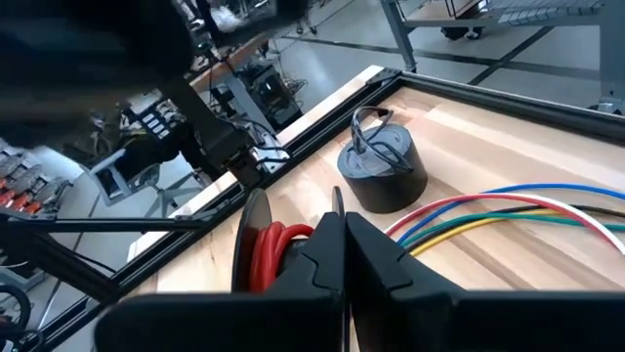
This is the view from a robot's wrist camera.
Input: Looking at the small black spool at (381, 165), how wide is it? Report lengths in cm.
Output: 10.0
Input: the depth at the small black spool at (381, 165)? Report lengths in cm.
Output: 39.1
